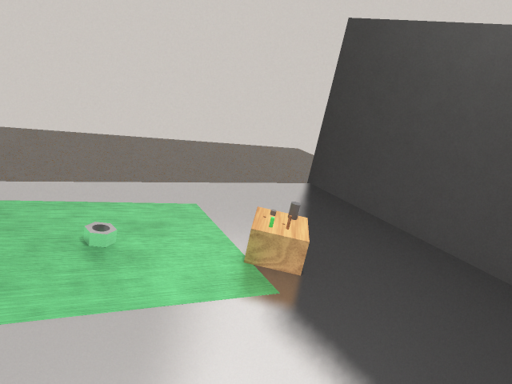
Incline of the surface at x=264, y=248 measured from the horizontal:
90°
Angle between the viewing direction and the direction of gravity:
73°
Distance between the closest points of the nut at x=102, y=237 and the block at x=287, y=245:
18.9 centimetres
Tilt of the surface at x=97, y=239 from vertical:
0°
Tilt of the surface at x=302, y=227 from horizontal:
0°
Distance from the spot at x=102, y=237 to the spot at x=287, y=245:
26.2 centimetres
